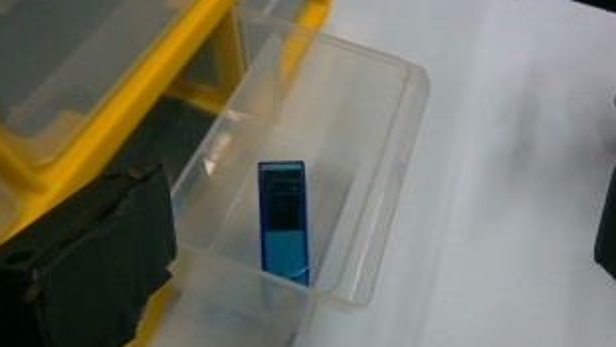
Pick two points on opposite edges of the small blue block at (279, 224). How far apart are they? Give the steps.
Physical span: about 2.1 cm
Edge pixels: (261, 225), (306, 223)
Apparent span = sqrt((306 - 261)^2 + (225 - 223)^2) = 45 px
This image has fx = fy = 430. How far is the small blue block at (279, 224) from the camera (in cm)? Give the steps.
Distance = focal length * physical span / apparent span = 430 * 2.1 / 45 = 20.1 cm
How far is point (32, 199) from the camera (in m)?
0.13
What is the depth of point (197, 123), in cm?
26.9
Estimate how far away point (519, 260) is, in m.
0.27
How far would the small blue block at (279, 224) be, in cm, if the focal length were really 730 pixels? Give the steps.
Distance = focal length * physical span / apparent span = 730 * 2.1 / 45 = 34.1 cm
